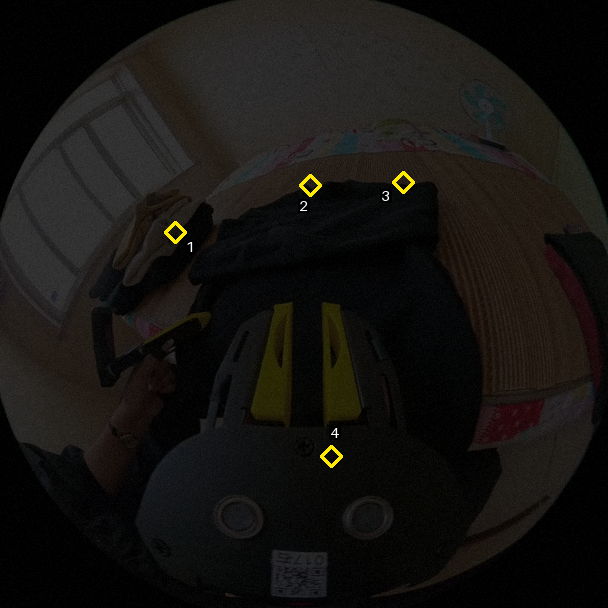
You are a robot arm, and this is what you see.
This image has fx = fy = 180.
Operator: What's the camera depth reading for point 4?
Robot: 4.2 cm
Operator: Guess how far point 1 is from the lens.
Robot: 48.6 cm
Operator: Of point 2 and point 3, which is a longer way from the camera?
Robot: point 2
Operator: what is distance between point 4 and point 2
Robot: 71.0 cm
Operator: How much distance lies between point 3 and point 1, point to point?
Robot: 75.8 cm
